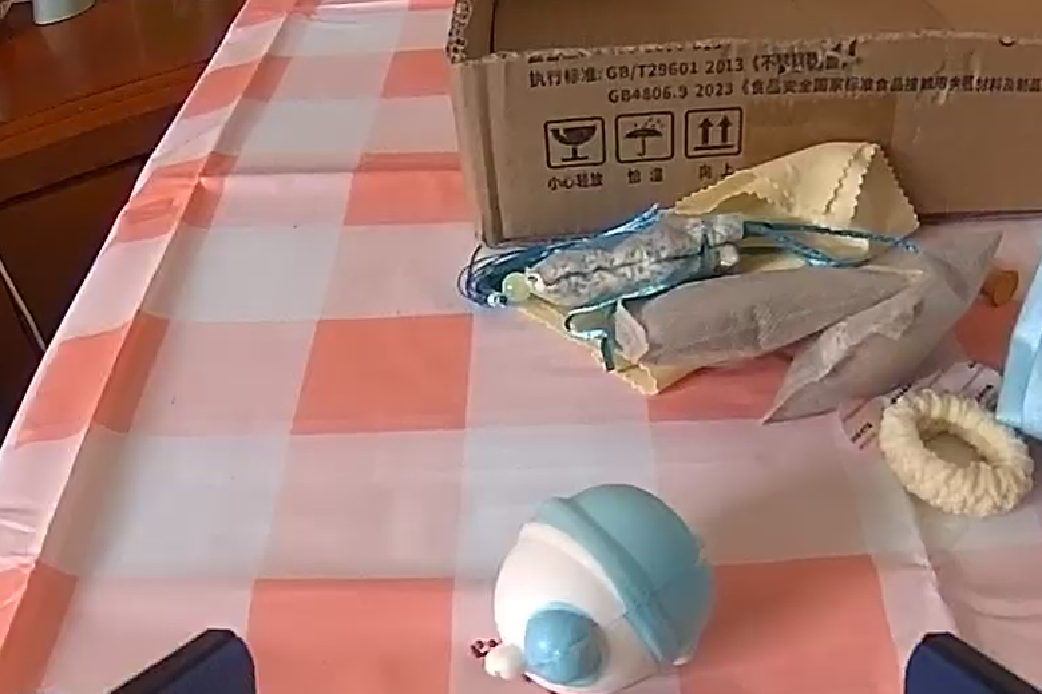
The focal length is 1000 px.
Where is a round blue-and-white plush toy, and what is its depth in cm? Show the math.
Position in the image: (603, 583)
Edge pixels: (505, 560), (702, 629)
Span in the image = √((702 − 505)² + (629 − 560)²) = 209 px
Real span ≈ 4.7 cm
Distance = focal length × real span / span in the image = 1000 × 4.7 / 209 = 22.5 cm
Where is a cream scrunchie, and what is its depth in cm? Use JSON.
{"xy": [990, 475], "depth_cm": 26.4}
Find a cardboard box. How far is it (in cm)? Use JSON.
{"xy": [982, 76], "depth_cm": 32.8}
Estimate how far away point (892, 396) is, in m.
0.301
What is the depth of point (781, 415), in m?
0.297
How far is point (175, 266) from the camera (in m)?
0.360
